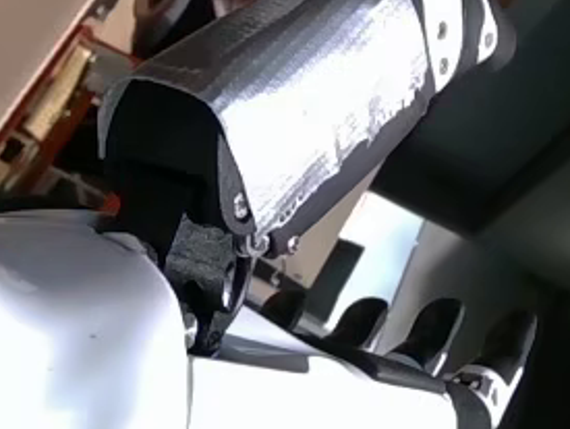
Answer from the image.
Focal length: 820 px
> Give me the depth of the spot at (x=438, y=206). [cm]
approx. 609.1 cm
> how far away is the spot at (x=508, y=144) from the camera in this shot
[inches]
approx. 206.1 in
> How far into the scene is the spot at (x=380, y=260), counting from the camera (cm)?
approx. 606.2 cm
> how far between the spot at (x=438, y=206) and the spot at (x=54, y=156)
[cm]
approx. 467.3 cm
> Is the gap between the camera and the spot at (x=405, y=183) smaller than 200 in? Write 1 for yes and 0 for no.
0
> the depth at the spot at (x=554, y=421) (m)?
approx. 5.681 m
